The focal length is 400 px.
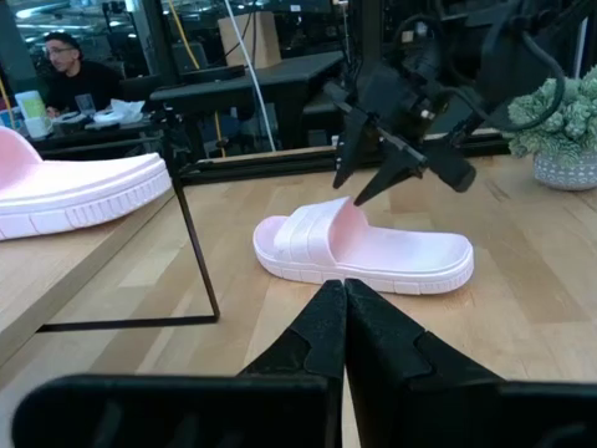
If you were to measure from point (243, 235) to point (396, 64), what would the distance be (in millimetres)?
288

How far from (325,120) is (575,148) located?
0.626 metres

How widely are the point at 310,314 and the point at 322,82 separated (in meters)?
1.092

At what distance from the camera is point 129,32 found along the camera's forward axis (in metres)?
2.605

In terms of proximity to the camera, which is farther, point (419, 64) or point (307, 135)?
point (307, 135)

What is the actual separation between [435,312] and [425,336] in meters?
0.306

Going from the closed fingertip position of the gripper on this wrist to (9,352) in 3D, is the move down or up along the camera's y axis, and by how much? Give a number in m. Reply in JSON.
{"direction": "down", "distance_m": 0.033}

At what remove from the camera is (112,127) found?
1792mm

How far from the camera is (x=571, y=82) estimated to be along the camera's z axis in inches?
19.15

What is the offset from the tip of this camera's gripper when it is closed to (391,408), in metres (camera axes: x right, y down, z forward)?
(0.002, 0.010, -0.045)

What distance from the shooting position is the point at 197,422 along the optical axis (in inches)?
1.36

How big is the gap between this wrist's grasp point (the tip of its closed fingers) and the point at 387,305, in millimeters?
25

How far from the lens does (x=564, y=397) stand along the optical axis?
3.3cm

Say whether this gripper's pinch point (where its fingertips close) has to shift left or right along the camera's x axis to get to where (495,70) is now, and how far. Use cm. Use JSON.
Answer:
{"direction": "right", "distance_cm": 15.3}

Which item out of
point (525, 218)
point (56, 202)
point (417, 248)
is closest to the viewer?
point (56, 202)

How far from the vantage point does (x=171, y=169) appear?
0.312 metres

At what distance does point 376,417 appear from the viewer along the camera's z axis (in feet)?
0.238

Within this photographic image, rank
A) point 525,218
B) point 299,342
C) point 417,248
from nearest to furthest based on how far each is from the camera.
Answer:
point 299,342 < point 417,248 < point 525,218

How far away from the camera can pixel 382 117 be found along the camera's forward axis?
1.310 ft

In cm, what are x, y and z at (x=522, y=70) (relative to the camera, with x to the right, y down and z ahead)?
(19.0, -13.0, 33.6)

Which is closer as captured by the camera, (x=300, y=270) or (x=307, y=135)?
(x=300, y=270)

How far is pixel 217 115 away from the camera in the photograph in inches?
44.59

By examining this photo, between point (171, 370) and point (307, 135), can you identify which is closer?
point (171, 370)

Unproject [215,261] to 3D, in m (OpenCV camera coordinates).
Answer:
(-0.101, 0.046, 0.493)

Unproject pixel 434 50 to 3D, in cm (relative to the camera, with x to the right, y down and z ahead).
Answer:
(12.3, -15.6, 36.0)

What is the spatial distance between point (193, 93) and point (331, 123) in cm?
39.7

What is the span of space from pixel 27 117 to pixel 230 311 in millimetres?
1829
